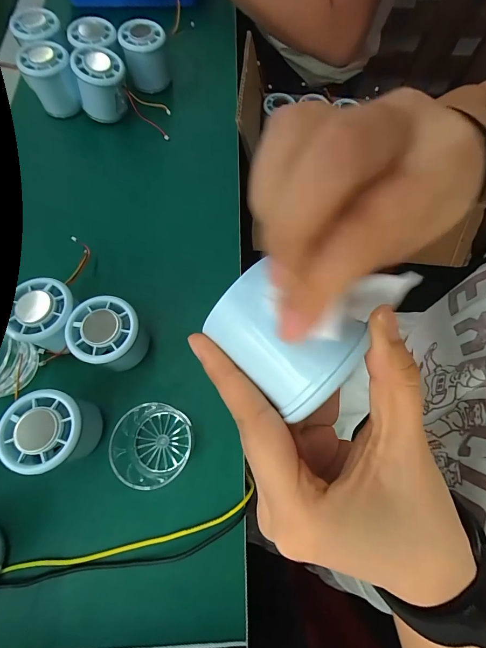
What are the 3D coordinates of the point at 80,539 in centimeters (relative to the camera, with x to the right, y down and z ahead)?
(-13.3, 17.5, 26.4)

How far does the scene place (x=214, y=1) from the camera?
459 millimetres

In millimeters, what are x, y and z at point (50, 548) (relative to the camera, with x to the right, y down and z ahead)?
(-154, 179, 260)

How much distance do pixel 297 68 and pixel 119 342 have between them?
69.3 centimetres

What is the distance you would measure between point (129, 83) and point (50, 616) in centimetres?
57.3

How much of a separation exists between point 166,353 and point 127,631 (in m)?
0.221

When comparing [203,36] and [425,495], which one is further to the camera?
[203,36]

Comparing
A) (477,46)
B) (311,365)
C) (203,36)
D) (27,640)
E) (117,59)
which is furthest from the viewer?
(477,46)

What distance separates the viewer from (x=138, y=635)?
0.248 meters

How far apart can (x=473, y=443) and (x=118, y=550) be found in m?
0.277

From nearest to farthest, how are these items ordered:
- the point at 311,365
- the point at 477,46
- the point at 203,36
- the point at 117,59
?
the point at 311,365, the point at 117,59, the point at 203,36, the point at 477,46

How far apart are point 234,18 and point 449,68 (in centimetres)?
114.3

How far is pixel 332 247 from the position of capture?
9.3 cm

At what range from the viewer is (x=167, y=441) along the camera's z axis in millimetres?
284

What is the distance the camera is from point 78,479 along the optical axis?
0.282 m

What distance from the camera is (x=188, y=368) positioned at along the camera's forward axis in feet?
1.102

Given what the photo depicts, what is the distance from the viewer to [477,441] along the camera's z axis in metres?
0.207

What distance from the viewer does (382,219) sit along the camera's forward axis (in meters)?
0.092

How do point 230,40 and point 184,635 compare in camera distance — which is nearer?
point 184,635

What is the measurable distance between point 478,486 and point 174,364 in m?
0.261

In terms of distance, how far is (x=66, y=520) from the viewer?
0.885 ft

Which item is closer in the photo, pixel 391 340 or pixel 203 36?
pixel 391 340

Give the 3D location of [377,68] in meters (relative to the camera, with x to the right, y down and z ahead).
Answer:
(0.480, -0.916, 1.077)
